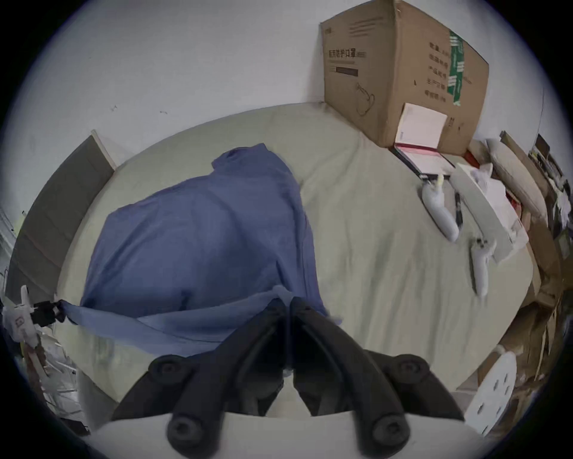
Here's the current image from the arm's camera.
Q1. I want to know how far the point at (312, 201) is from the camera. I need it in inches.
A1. approx. 12.3 in

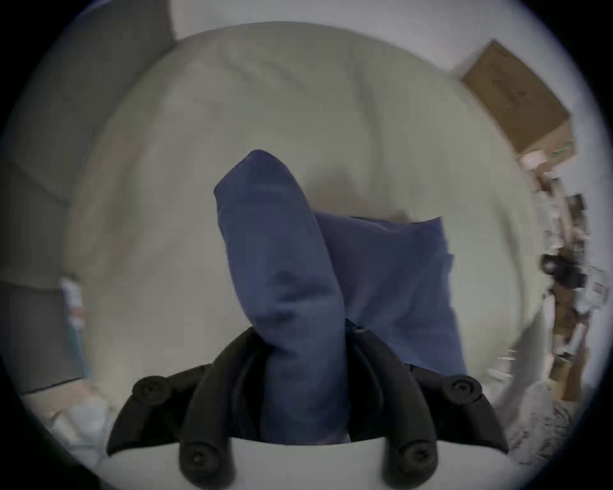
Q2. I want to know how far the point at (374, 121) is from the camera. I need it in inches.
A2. approx. 8.3 in

